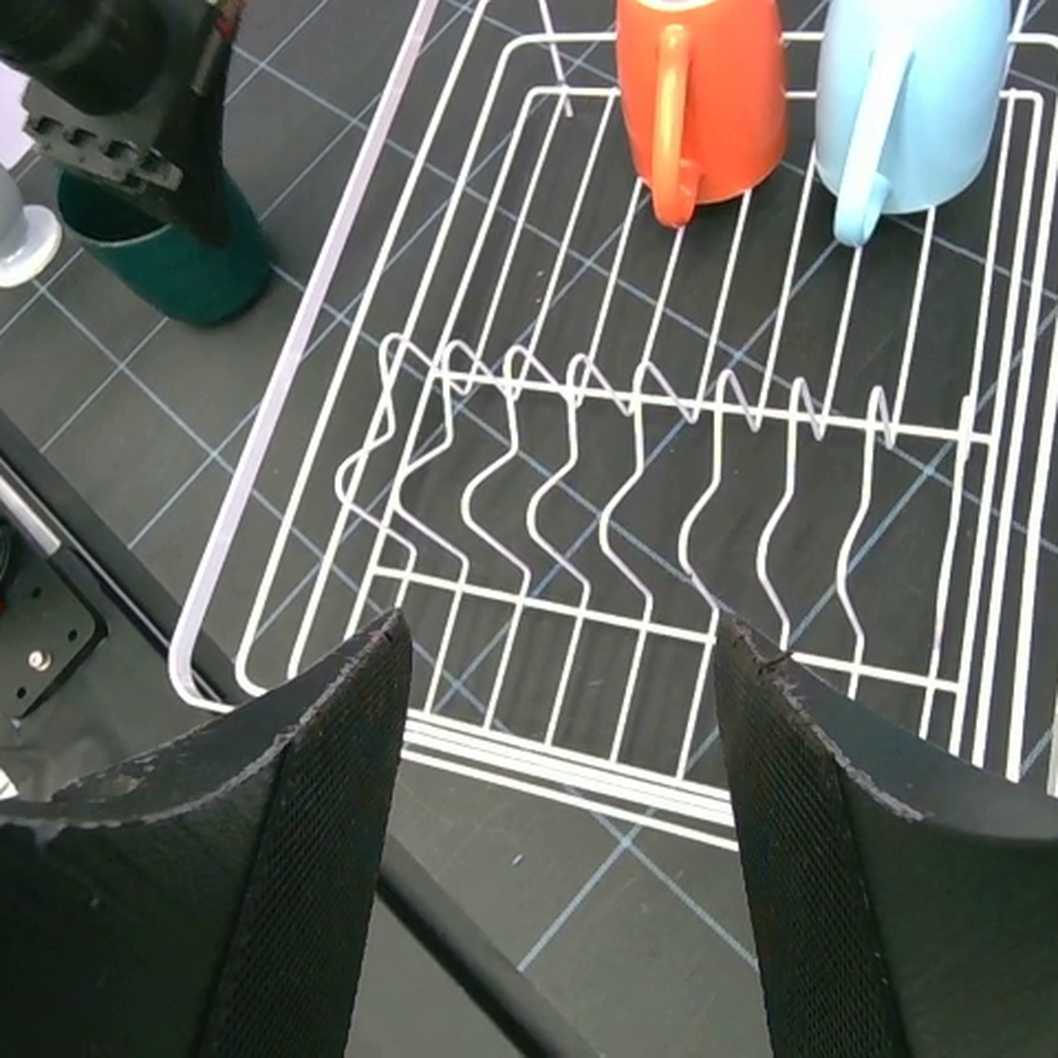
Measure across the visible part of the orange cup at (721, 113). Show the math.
Real size ≈ 7.8 cm
Opposite edges: (624, 113), (785, 113)
Size in pixels = 785 − 624 = 161 px
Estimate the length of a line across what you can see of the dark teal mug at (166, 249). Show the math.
Real size ≈ 9.6 cm
Opposite edges: (84, 246), (267, 253)
Size in pixels = √((267 − 84)² + (253 − 246)²) = 183 px
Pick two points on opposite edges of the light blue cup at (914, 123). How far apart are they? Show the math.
Real size ≈ 7.7 cm
Opposite edges: (816, 123), (992, 123)
Size in pixels = 992 − 816 = 176 px
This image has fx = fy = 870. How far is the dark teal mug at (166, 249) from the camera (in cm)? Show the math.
Distance from the camera = focal length × real size / size in pixels = 870 × 9.6 / 183 = 45.6 cm
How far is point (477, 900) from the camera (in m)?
0.382
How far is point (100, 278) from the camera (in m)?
0.567
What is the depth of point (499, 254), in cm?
49.5
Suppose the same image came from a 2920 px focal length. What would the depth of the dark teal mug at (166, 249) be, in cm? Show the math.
Distance from the camera = focal length × real size / size in pixels = 2920 × 9.6 / 183 = 153.2 cm
